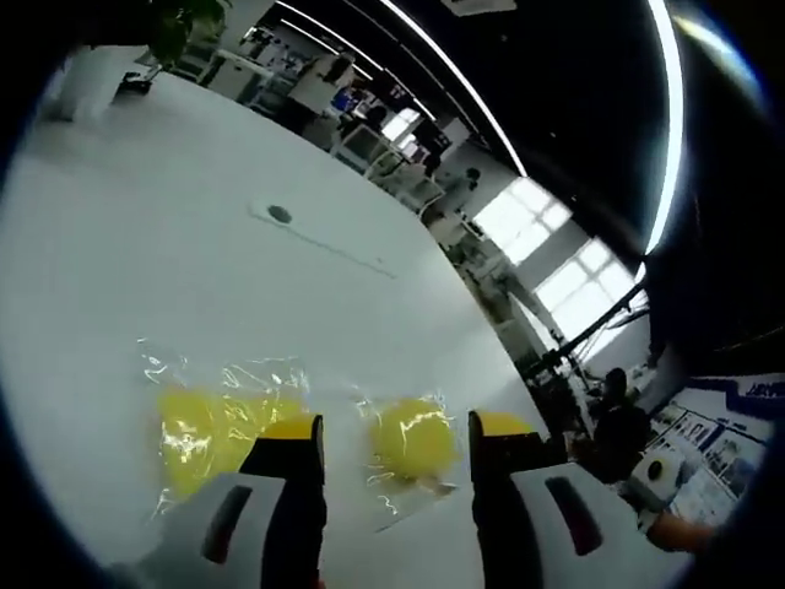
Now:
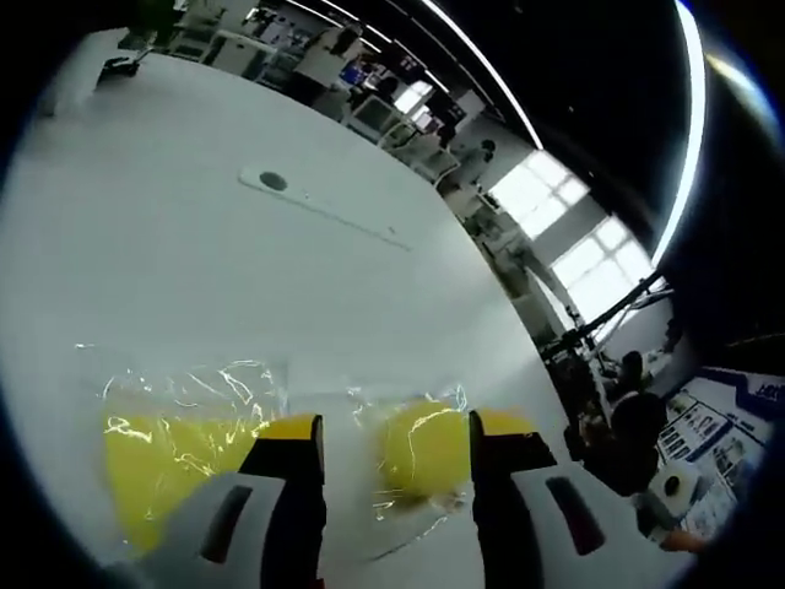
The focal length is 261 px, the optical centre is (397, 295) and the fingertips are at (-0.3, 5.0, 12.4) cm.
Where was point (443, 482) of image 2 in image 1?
[430, 469]
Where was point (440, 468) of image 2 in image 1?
[430, 459]
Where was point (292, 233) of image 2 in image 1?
[297, 261]
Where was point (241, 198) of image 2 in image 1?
[250, 226]
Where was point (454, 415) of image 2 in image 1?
[439, 416]
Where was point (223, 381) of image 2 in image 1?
[258, 372]
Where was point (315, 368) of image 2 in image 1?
[327, 368]
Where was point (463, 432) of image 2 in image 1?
[449, 431]
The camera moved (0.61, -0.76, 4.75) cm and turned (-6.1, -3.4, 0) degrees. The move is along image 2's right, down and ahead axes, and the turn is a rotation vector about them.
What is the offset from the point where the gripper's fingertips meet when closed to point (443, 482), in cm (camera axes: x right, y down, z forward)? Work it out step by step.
In image 1: (430, 469)
Lens distortion: too large to triangulate
Depth by eye ≈ 14.9 cm
Right of the camera ≈ 3.3 cm
Down from the camera ≈ 13.4 cm
From the fingertips = (right, down, depth) - fingertips = (3.3, 13.4, 14.9) - (-0.3, 5.0, 12.4) = (3.6, 8.4, 2.5) cm
Would closing now pinch that exact spot? no
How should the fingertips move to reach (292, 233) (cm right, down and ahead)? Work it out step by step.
In image 1: (297, 261)
Lens distortion: small
With the camera's turn undone = (297, 261) rotated by (6.1, 3.4, 0) degrees = (313, 233)
Parallax in x = 313 - 292 = 21 px
Pixels from centre = 313 - 397 = -84 px
Depth = (focal length × move right - pixels from centre × move ahead) / parallax = (261 × 0.61 - (-84) × 4.75) / 21 = (159.21 - (-399)) / 21 = 558.21 / 21 = 26.6 cm
Right of the camera ≈ -11.6 cm
Down from the camera ≈ -6.8 cm
From the fingertips = (right, down, depth) - fingertips = (-11.6, -6.8, 26.6) - (-0.3, 5.0, 12.4) = (-11.3, -11.8, 14.2) cm
Would closing now pinch that exact spot? no
